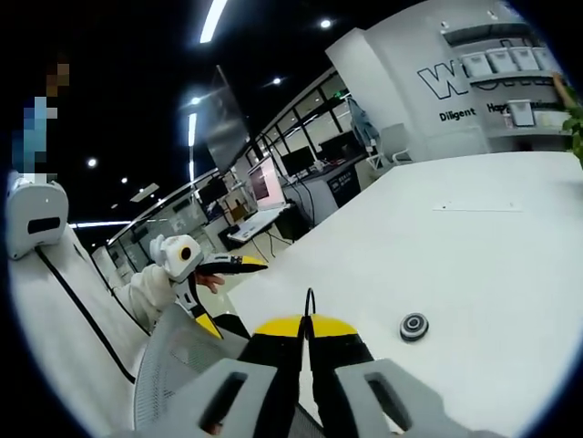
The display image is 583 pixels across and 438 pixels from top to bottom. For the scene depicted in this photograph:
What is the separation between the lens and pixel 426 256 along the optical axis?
1.119 ft

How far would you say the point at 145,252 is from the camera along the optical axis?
424.1 centimetres

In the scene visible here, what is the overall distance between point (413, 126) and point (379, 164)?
73.3 centimetres

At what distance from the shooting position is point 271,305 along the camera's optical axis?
44.6 cm

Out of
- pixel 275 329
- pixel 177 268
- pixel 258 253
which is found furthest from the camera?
pixel 258 253

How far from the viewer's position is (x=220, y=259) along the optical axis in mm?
329

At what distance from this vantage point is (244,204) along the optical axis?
4591mm

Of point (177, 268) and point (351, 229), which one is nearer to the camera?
point (177, 268)

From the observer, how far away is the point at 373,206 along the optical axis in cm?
71.4

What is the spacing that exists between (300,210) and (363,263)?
7.775 feet

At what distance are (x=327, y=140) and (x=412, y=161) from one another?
1914 millimetres

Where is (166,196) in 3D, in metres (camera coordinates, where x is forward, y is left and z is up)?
(4.659, 4.006, 0.813)

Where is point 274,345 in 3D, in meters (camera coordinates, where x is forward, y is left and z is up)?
(0.068, 0.011, -0.050)

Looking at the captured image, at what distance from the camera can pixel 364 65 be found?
70.54 inches

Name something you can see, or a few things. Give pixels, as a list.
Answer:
- ring (311, 300)

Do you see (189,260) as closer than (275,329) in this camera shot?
No

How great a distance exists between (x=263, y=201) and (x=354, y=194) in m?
1.80

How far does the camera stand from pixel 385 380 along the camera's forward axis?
4.4cm
